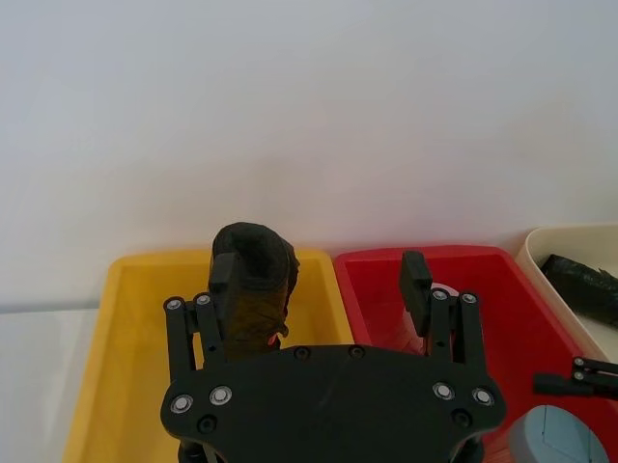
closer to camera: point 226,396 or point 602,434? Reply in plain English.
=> Point 226,396, it seems.
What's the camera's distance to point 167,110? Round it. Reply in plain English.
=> About 10 inches.
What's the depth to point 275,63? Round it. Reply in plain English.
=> About 10 inches from the camera.
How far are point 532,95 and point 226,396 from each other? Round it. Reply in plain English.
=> Looks like 12 inches.
